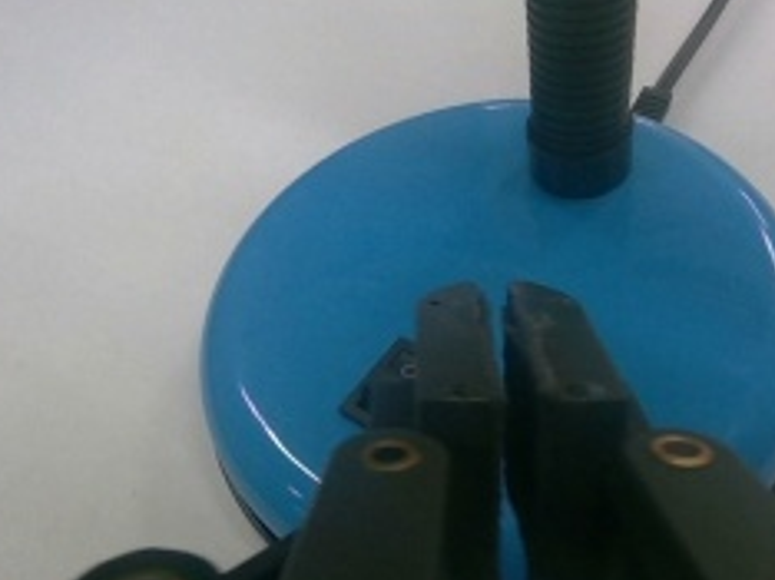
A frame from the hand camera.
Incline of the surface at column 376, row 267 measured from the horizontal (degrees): 1
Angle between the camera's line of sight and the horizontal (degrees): 49
